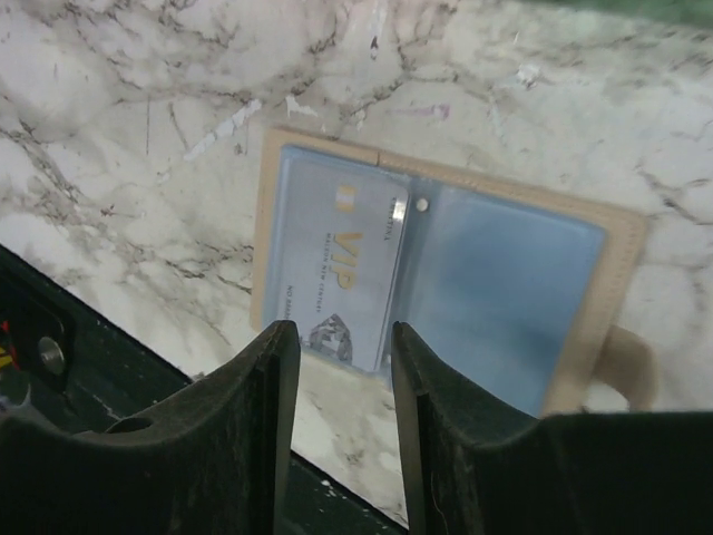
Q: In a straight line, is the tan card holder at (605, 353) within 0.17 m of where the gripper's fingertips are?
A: yes
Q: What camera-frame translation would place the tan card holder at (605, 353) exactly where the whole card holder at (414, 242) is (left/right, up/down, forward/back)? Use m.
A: 0.068 m to the left, 0.042 m up, 0.019 m forward
